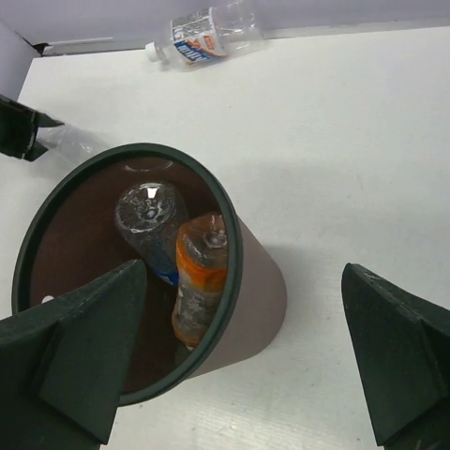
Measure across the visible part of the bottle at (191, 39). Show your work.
Actual size ~ 18.7 cm
Edge pixels: (147, 53), (255, 21)
Apparent size = sqrt((255 - 147)**2 + (53 - 21)**2) = 113 px
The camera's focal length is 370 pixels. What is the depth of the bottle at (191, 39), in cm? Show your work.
Distance from the camera = focal length * actual size / apparent size = 370 * 18.7 / 113 = 61.2 cm
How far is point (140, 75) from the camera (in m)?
0.669
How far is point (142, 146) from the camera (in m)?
0.290
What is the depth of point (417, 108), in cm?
49.3
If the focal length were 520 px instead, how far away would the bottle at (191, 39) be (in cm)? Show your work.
Distance from the camera = focal length * actual size / apparent size = 520 * 18.7 / 113 = 86.1 cm
